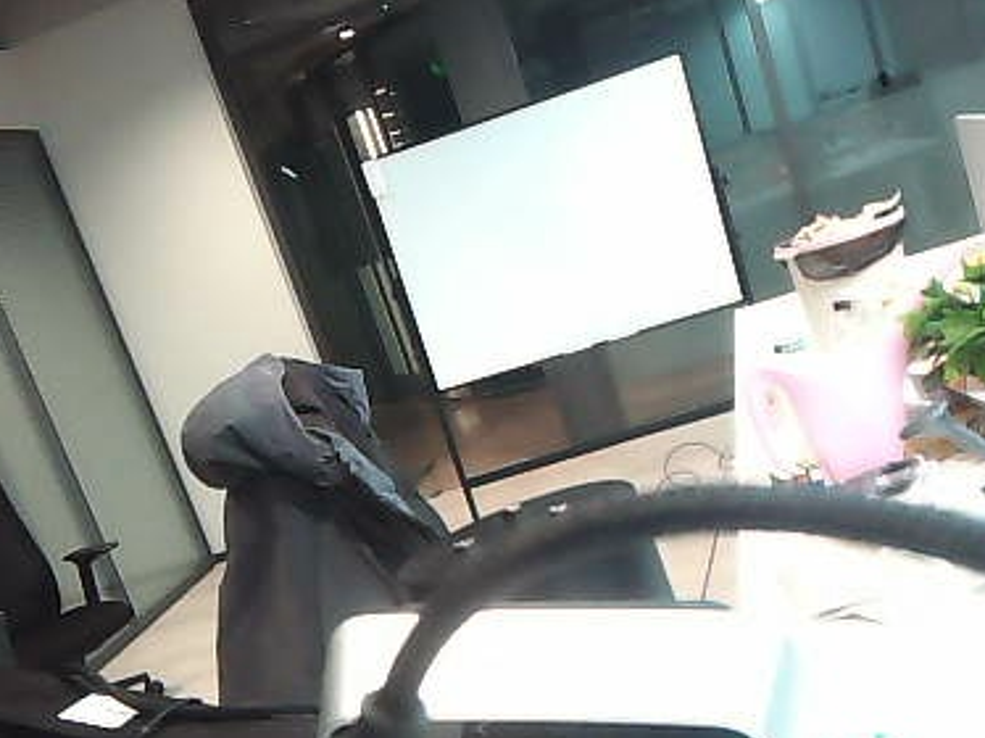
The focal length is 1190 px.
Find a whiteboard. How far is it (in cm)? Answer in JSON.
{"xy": [551, 230], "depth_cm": 440.0}
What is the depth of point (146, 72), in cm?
552.3
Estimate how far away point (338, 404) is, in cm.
176.6
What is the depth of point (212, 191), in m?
5.601
